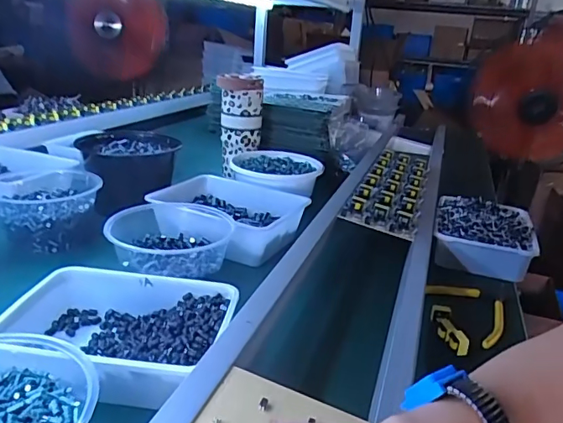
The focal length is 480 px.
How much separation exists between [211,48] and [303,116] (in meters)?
1.00

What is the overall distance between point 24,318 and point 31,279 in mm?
108

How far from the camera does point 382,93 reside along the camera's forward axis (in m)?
1.51

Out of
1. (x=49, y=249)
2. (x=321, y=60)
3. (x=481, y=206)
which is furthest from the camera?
(x=321, y=60)

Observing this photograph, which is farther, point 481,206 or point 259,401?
point 481,206

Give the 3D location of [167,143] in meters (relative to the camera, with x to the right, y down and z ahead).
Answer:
(-0.203, -0.122, 0.862)

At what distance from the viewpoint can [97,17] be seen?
6.092 feet

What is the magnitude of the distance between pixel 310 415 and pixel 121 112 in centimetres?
110.7

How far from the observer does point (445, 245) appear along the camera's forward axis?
68.2 cm

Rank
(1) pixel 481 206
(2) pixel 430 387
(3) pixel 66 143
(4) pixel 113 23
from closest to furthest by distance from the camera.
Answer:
(2) pixel 430 387 < (1) pixel 481 206 < (3) pixel 66 143 < (4) pixel 113 23

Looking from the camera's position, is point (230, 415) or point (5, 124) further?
point (5, 124)

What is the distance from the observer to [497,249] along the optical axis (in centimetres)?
65.4

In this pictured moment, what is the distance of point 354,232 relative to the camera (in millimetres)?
643

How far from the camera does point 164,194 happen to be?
2.322ft

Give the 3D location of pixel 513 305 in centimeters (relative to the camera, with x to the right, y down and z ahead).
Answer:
(29.3, 11.9, 60.3)

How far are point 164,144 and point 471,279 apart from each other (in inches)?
21.80

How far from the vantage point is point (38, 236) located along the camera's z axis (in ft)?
2.07

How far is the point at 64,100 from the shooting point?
1.28 meters

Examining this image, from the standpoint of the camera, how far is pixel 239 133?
958 millimetres

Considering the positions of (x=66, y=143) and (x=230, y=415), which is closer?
(x=230, y=415)

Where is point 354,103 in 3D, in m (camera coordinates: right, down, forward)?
(0.242, -0.357, 1.590)

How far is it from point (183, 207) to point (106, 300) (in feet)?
0.57

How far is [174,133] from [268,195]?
27.59 inches
